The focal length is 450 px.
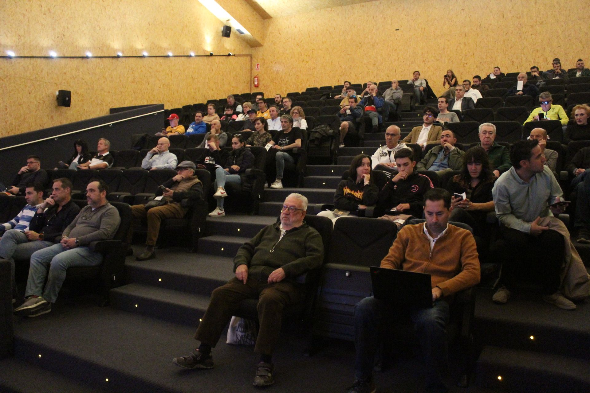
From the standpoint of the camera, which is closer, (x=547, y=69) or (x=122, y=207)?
(x=122, y=207)

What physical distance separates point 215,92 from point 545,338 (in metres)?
10.3

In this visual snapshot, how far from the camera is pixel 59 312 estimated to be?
3.23m

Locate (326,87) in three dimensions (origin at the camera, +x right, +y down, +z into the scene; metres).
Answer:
(0.77, -2.65, 10.90)

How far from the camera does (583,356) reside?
2.10 m

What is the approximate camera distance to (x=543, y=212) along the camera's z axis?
8.67 feet

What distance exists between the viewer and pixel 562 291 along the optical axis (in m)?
2.48

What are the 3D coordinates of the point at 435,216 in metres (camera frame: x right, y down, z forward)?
(0.71, 0.10, 2.27)

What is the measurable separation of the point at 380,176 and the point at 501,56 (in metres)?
8.10

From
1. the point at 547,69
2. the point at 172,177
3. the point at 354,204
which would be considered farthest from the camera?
the point at 547,69

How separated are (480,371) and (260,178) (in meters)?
2.98

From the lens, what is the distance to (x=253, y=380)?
2203 mm

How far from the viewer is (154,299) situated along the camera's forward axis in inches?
123

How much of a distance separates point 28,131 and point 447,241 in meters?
6.79

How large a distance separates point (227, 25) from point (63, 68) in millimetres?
5269

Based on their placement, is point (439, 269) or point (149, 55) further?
point (149, 55)

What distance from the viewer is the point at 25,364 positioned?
276 centimetres

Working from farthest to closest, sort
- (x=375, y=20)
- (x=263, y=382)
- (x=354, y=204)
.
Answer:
(x=375, y=20)
(x=354, y=204)
(x=263, y=382)

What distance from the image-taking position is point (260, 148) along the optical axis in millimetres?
4922

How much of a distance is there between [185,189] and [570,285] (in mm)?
3066

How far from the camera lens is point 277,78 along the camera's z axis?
12.6 meters

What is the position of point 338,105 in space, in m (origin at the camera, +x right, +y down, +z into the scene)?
(0.79, -1.66, 8.14)
